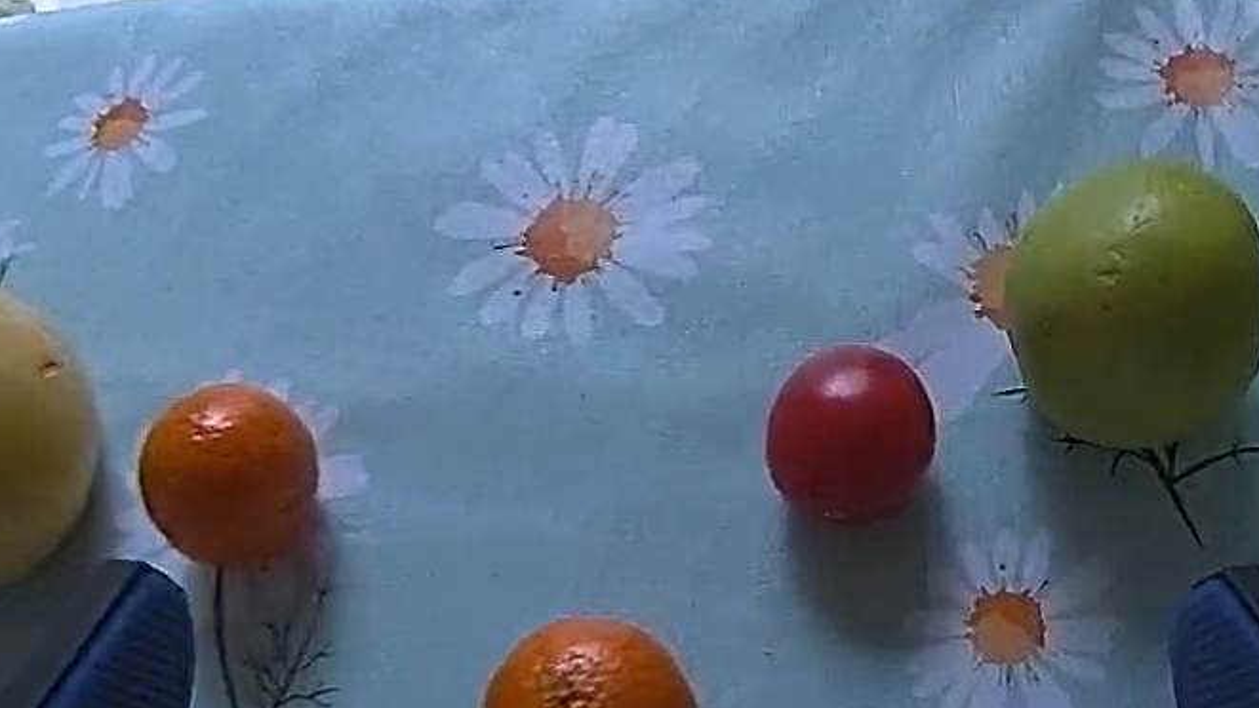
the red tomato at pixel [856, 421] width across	3.1 cm
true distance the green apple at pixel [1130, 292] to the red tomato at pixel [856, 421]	5.3 cm
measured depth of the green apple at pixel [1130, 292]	18.3 cm
